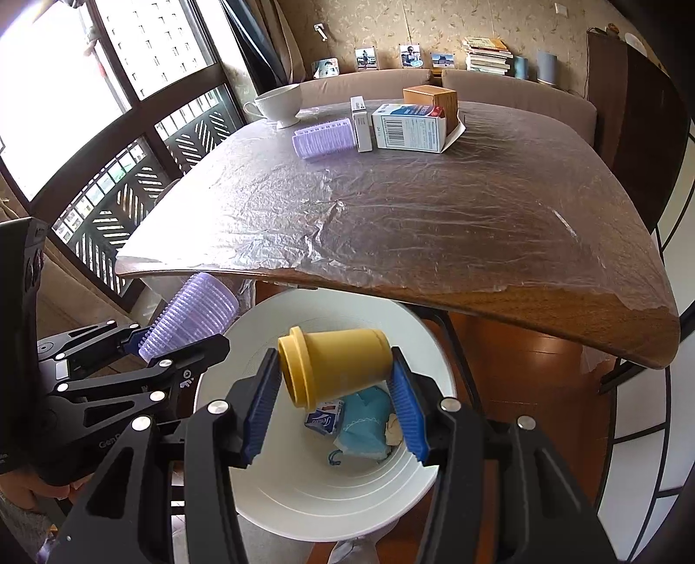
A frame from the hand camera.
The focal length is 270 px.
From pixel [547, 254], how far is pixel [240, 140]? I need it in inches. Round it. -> The distance is about 21 inches.
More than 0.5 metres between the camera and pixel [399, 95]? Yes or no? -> Yes
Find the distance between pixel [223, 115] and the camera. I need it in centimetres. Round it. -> About 134 centimetres.
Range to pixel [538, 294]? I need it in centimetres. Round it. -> Estimated at 13 centimetres.
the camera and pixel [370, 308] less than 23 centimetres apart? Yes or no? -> No
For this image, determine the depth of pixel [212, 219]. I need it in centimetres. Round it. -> I'd say 27 centimetres.
